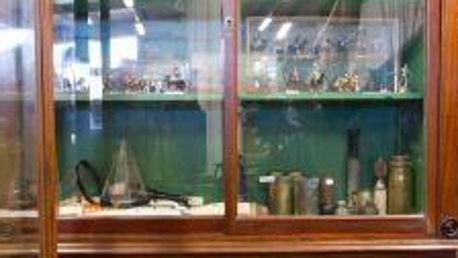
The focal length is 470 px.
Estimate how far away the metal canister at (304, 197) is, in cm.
173.6
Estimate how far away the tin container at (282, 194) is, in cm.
171.3
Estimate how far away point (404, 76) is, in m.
1.66
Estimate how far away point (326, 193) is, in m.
1.75
